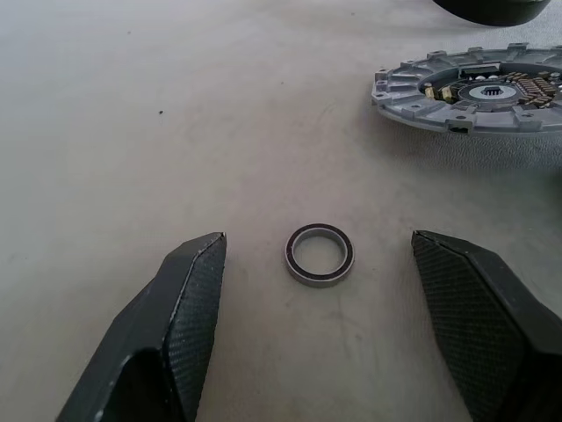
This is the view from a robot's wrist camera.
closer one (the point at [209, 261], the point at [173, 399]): The point at [173, 399].
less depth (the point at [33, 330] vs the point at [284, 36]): The point at [33, 330].
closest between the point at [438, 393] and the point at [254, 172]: The point at [438, 393].
